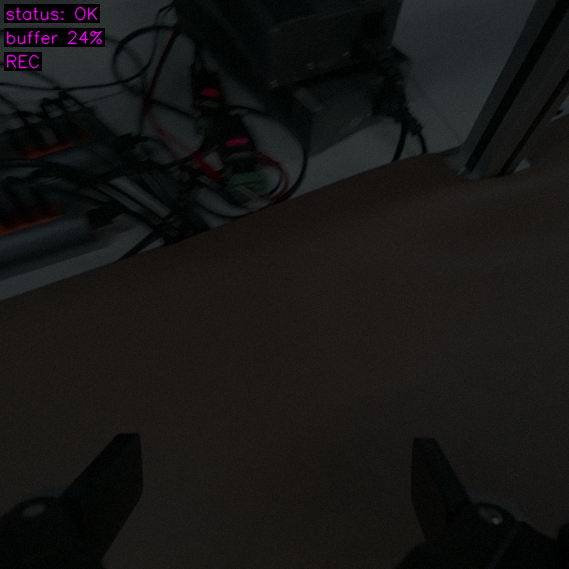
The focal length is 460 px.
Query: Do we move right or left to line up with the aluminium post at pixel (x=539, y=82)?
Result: right
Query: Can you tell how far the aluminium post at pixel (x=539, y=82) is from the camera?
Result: 0.319 m
